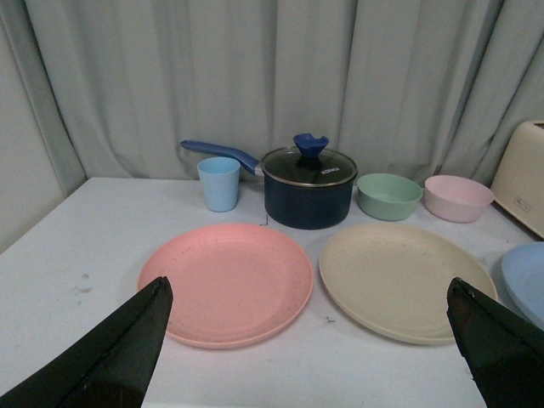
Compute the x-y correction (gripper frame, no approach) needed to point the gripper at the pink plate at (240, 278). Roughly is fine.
Left by 5 cm and down by 25 cm.
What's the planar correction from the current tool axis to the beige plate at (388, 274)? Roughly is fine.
Right by 16 cm and down by 25 cm.
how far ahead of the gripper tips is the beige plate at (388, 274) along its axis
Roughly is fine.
29 cm.
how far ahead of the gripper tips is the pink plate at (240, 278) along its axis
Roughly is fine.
28 cm.
